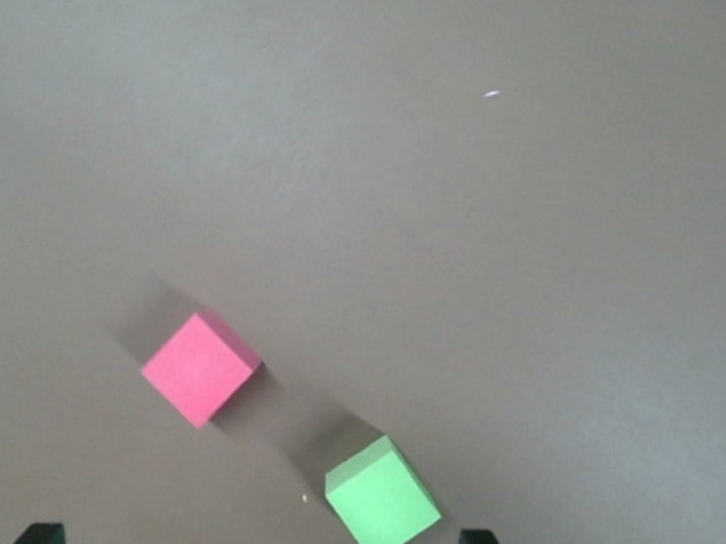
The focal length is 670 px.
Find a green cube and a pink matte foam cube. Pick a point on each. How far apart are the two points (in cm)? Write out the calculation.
Green cube: at (374, 489), depth: about 47.4 cm
Pink matte foam cube: at (205, 360), depth: about 47.5 cm
Offset across the image: about 15.1 cm
Depth offset = 47.5 - 47.4 = 0.1 cm
Distance = sqrt(offset across the image^2 + depth offset^2) = sqrt(15.1^2 + 0.1^2) = 15.1 cm
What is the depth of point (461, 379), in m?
0.526
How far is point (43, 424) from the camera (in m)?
0.548
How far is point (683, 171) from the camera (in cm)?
50.5
